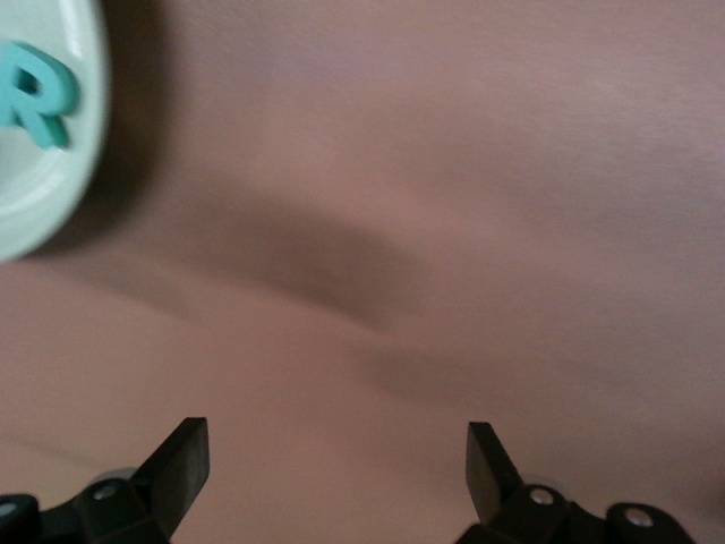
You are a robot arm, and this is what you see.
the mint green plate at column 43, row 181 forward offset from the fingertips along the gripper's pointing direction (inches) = 1.2
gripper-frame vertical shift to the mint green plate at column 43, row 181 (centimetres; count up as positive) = 10.0
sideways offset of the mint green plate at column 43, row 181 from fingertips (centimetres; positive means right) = -12.7
